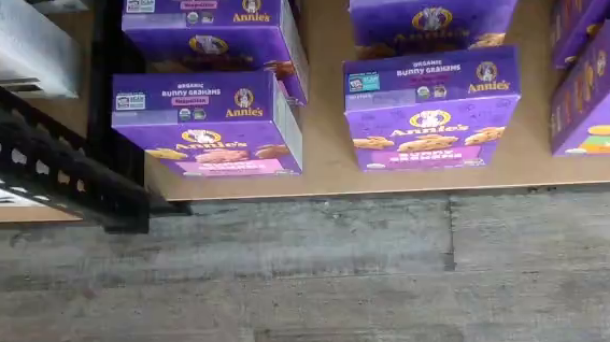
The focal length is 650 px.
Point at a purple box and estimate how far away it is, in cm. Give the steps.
Position in the image: (422, 111)
Opposite edges: (348, 120), (516, 103)
Span in the image = sqrt((516 - 348)**2 + (120 - 103)**2) = 169 px
Actual span ~ 13.6 cm
Distance = focal length * actual span / span in the image = 650 * 13.6 / 169 = 52.3 cm
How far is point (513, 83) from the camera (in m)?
0.512
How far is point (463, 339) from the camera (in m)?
0.739
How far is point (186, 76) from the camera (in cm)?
54.4
